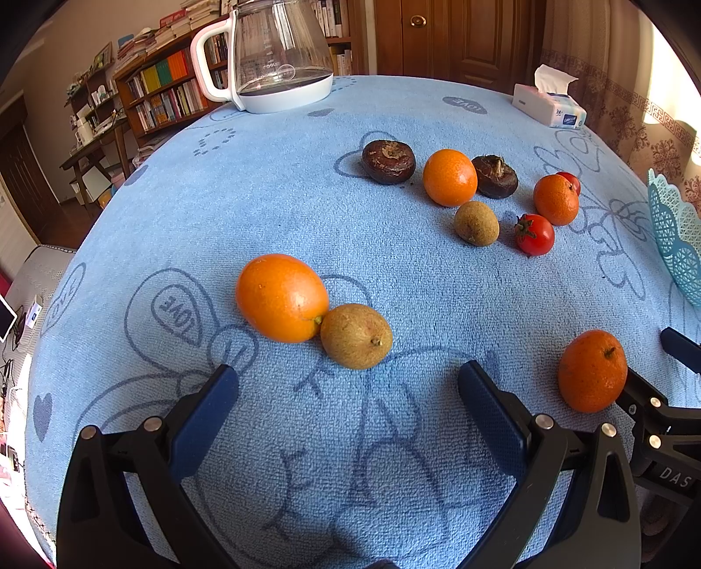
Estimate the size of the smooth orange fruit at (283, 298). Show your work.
Real span: about 3.8 cm
Edges: (239, 276), (322, 318)
Apparent span = sqrt((322 - 239)^2 + (318 - 276)^2) = 93 px
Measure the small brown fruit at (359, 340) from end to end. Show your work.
Real span: about 2.7 cm
Edges: (330, 311), (380, 360)
Apparent span = sqrt((380 - 330)^2 + (360 - 311)^2) = 70 px
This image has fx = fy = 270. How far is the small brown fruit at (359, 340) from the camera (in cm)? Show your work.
Distance from the camera = focal length * real span / apparent span = 270 * 2.7 / 70 = 10.4 cm
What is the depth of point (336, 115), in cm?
26.1
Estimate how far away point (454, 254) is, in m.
0.14
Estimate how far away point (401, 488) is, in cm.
7.9
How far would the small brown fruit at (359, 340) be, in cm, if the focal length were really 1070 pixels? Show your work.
Distance from the camera = focal length * real span / apparent span = 1070 * 2.7 / 70 = 41.3 cm
